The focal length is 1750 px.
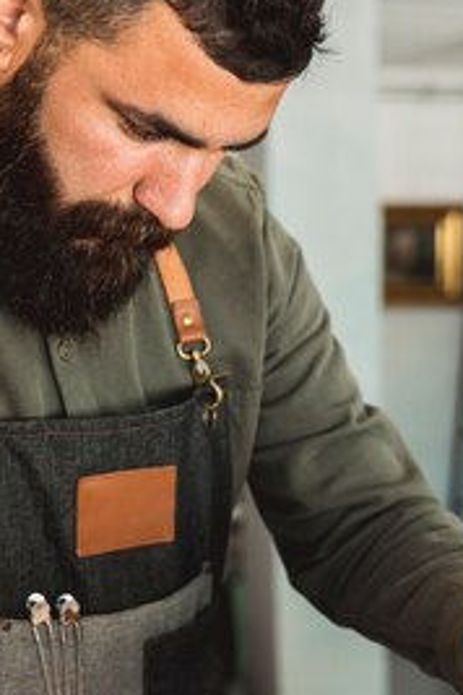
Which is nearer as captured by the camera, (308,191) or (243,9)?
(243,9)

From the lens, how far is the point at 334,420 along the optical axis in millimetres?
2076

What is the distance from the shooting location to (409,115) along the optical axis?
9338 mm

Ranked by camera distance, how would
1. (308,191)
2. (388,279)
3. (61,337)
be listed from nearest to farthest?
(61,337) → (308,191) → (388,279)

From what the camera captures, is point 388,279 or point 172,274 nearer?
point 172,274

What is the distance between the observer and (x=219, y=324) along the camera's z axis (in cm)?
197

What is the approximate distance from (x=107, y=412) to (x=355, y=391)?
365mm

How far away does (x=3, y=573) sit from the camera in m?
1.81

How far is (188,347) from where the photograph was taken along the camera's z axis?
1923 millimetres

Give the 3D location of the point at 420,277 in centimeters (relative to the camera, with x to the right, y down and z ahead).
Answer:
(100, -37, 933)

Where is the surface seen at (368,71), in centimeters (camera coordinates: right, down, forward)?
(38, -76, 487)

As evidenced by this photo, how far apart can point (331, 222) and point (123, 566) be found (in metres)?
3.02

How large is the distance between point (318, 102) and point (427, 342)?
481 cm

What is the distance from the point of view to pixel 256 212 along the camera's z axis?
79.6 inches

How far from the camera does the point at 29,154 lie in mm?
1668

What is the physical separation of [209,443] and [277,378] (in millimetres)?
153

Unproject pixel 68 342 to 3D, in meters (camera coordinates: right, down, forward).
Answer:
(-0.17, 0.00, 1.83)

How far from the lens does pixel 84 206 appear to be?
169 centimetres

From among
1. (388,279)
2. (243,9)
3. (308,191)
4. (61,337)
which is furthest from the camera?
(388,279)

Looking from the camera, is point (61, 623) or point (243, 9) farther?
point (61, 623)

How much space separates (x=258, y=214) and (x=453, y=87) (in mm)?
7585

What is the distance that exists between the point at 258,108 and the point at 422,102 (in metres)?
7.89

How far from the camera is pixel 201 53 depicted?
5.10 feet
